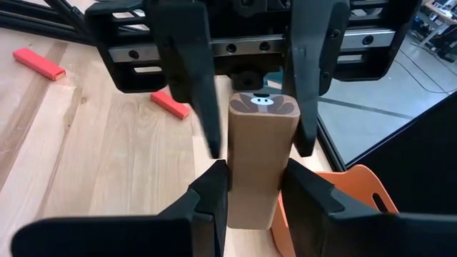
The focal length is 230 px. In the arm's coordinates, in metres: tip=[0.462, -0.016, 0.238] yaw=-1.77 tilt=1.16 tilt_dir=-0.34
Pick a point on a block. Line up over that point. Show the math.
Block: at (260, 157)
Where the gripper would land: (252, 168)
Gap right in the image: about -0.003 m
Gap up in the image: about -0.007 m (measured in the arm's xy plane; from this camera angle, the point appears above the landing spot)
Image right, in the arm's axes = (cos(yaw), sin(yaw)) = (cos(-1.77), sin(-1.77)) = (-0.198, -0.980)
Image up, in the arm's axes = (-sin(yaw), cos(yaw)) = (0.980, -0.198)
Move = gap right * image right + gap up * image up = -0.003 * (-0.198, -0.980) + (-0.007) * (0.980, -0.198) = (-0.006, 0.004) m
Target = tip + move = (0.462, -0.016) + (-0.006, 0.004) = (0.456, -0.012) m
Length of the move = sqrt((-0.006)^2 + 0.004^2) = 0.007 m
Already lined up (within 0.02 m)? 0.007 < 0.02, so yes
